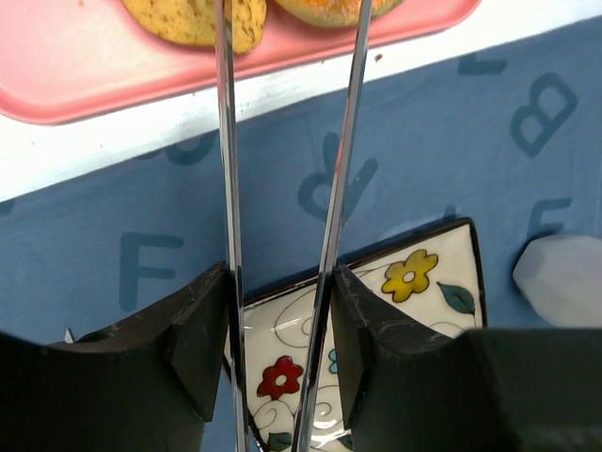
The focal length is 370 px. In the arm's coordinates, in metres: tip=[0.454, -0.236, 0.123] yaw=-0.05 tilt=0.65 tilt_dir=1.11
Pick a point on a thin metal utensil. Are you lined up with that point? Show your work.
Thin metal utensil: pixel (237, 357)
Spot straight below the gripper: (241, 211)
Offset right in the picture: about -0.019 m
Offset up in the picture: about -0.035 m
Picture right, in the arm's axes = (cos(yaw), sin(yaw)) = (cos(-0.05), sin(-0.05)) = (0.999, -0.050)
Picture up, in the arm's axes = (-sin(yaw), cos(yaw)) = (0.050, 0.999)
Move = offset right * picture right + offset up * picture up = -0.019 * (0.999, -0.050) + (-0.035) * (0.050, 0.999) = (-0.021, -0.034) m
Goal = tip + move = (0.454, -0.236) + (-0.021, -0.034) = (0.433, -0.270) m
Length of the move = sqrt((-0.021)^2 + (-0.034)^2) = 0.040 m
Lined up (within 0.02 m)? 0.040 >= 0.02, so no
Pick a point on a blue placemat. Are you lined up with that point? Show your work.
Blue placemat: pixel (487, 137)
Spot straight below the gripper: (241, 211)
Offset right in the picture: about 0.187 m
Offset up in the picture: about 0.045 m
Picture right, in the arm's axes = (cos(yaw), sin(yaw)) = (cos(-0.05), sin(-0.05)) = (0.999, -0.050)
Picture up, in the arm's axes = (-sin(yaw), cos(yaw)) = (0.050, 0.999)
Move = offset right * picture right + offset up * picture up = 0.187 * (0.999, -0.050) + 0.045 * (0.050, 0.999) = (0.189, 0.036) m
Goal = tip + move = (0.454, -0.236) + (0.189, 0.036) = (0.643, -0.200) m
Length of the move = sqrt(0.189^2 + 0.036^2) = 0.192 m
Lined up (within 0.02 m)? 0.192 >= 0.02, so no
